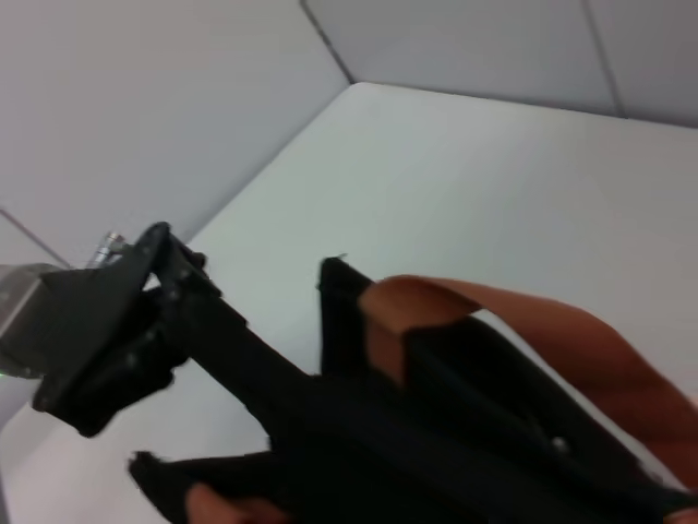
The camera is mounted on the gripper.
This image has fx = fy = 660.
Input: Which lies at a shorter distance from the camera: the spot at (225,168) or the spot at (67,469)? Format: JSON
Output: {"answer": "spot at (67,469)"}
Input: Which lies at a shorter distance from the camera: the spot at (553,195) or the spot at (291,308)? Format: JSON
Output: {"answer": "spot at (553,195)"}
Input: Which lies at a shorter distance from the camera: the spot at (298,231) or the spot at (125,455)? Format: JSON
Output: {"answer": "spot at (125,455)"}
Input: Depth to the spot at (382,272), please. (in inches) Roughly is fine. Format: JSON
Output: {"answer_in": 22}
